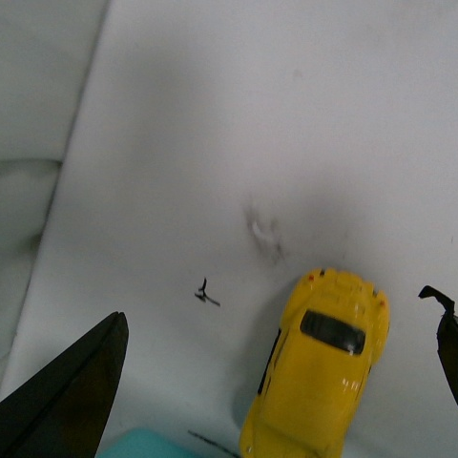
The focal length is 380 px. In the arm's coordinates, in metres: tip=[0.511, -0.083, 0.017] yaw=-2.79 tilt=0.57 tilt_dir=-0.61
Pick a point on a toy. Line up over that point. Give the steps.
Toy: pixel (319, 364)
Going straight down, the gripper lands at: (314, 272)
Error right in the image ~ 0.007 m
Error up in the image ~ -0.033 m
Image right, in the arm's axes = (cos(yaw), sin(yaw)) = (cos(-2.79), sin(-2.79)) = (-0.939, -0.344)
Image up, in the arm's axes = (-sin(yaw), cos(yaw)) = (0.344, -0.939)
Move = error right * image right + error up * image up = 0.007 * (-0.939, -0.344) + (-0.033) * (0.344, -0.939) = (-0.018, 0.029) m
Goal = tip + move = (0.511, -0.083) + (-0.018, 0.029) = (0.493, -0.054) m
Length of the move = sqrt((-0.018)**2 + 0.029**2) = 0.034 m
Lined up before the move (within 0.02 m)? 0.034 >= 0.02, so no
